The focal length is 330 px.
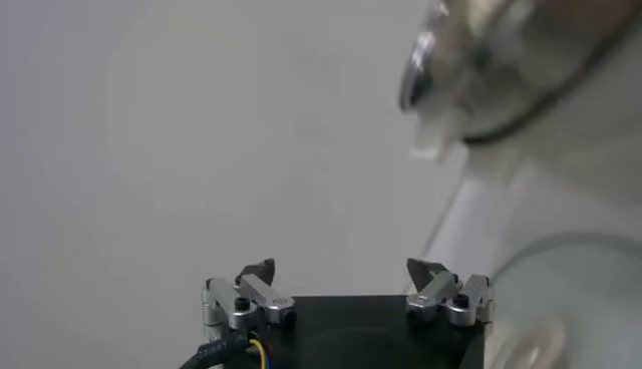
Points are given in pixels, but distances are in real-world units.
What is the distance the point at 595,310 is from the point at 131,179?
717 mm

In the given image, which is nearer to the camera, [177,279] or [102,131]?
[102,131]

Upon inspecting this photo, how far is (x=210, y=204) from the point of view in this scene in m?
0.648

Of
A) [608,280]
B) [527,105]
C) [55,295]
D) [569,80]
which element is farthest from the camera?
[55,295]

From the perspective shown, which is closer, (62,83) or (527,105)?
(527,105)

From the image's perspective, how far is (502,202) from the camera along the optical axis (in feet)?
1.579

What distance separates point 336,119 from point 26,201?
0.628 m

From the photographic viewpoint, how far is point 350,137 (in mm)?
629

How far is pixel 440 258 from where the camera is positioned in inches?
23.11

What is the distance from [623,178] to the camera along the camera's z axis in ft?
0.853

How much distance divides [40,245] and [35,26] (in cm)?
41.5

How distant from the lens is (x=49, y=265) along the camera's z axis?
668 mm

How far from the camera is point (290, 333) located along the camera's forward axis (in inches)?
5.80

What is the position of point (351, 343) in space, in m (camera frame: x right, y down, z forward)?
(0.012, 0.066, 0.138)

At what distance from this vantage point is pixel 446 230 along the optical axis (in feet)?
2.007

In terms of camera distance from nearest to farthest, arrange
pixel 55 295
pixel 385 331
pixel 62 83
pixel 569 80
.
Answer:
1. pixel 385 331
2. pixel 569 80
3. pixel 62 83
4. pixel 55 295

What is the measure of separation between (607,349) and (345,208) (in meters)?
0.440

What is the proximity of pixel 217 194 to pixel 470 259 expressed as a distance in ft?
1.529

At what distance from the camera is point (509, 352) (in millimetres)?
337

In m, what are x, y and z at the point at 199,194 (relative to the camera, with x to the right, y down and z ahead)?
(-0.245, 0.012, 0.645)

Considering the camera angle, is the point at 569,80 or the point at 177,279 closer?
the point at 569,80

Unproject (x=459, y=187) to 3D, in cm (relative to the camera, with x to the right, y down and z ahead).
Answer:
(26.3, -0.1, 63.6)

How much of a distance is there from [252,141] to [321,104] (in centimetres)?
14.9
